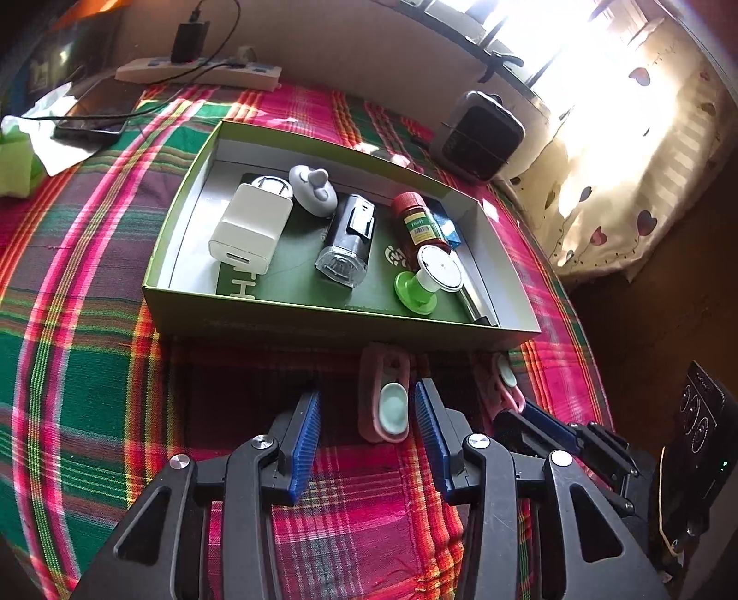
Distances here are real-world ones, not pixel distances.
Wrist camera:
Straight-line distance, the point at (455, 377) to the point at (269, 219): six inches.
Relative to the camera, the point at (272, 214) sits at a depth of five inches.
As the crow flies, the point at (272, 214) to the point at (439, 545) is eight inches.
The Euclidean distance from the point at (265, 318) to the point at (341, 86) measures twenty inches.
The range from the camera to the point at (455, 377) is seven inches.
